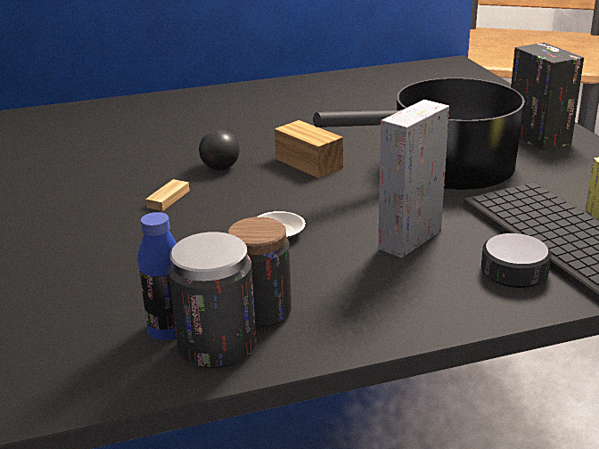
[request] Find the distance between the box at (412, 176) and the camera. Use a full sentence.
[reply] From the look of it, the box at (412, 176) is 103.7 centimeters from the camera.
[request] What depth would a depth sensor at the camera report for the block at (308, 149)? Use a full sentence.
[reply] The picture puts the block at (308, 149) at a depth of 129.8 centimeters.
[request] Can you tell if the bottle at (157, 275) is more than 70 centimeters away from the camera?
[reply] Yes.
[request] Find the distance between point (557, 154) and the camera. Use a full sentence.
[reply] From the look of it, point (557, 154) is 136.4 centimeters from the camera.
[request] Give the depth of point (175, 331) relative to the camera. Use a full sentence.
[reply] The depth of point (175, 331) is 93.3 centimeters.
